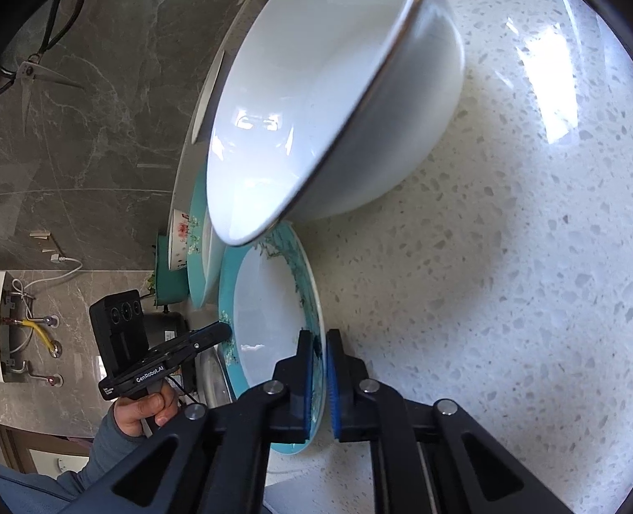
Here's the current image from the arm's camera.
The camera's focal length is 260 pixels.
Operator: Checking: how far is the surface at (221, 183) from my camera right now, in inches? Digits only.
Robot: 4.8
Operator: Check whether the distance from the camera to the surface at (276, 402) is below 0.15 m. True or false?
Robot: true
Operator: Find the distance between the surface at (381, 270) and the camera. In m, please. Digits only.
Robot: 0.105
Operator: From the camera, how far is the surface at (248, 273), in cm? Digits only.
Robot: 22.6
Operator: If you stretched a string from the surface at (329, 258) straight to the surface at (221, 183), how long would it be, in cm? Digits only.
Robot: 7.0
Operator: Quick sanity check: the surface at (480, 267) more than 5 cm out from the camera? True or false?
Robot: true
